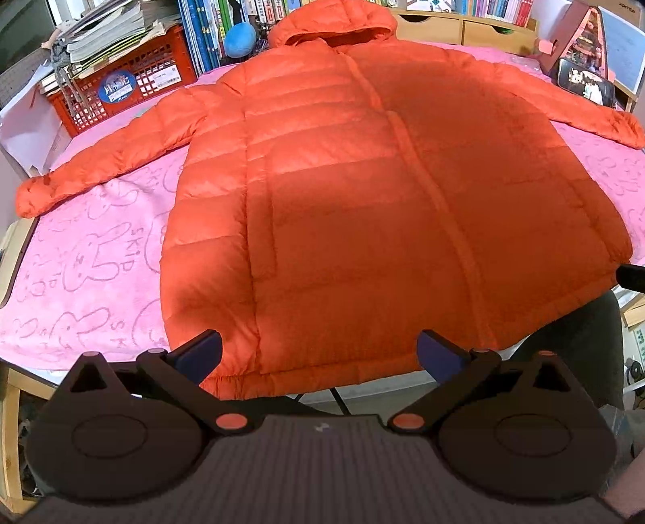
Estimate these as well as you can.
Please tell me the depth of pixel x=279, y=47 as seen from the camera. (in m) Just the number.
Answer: 0.385
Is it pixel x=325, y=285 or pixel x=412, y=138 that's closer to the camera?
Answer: pixel x=325, y=285
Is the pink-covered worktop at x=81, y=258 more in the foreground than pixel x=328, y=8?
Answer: yes
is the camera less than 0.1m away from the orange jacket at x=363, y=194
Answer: no
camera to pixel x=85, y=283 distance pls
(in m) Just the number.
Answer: 0.239
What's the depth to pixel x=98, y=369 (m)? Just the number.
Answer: 0.069
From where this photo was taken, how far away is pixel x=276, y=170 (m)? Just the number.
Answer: 0.255
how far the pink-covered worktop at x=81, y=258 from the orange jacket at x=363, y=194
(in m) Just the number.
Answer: 0.307
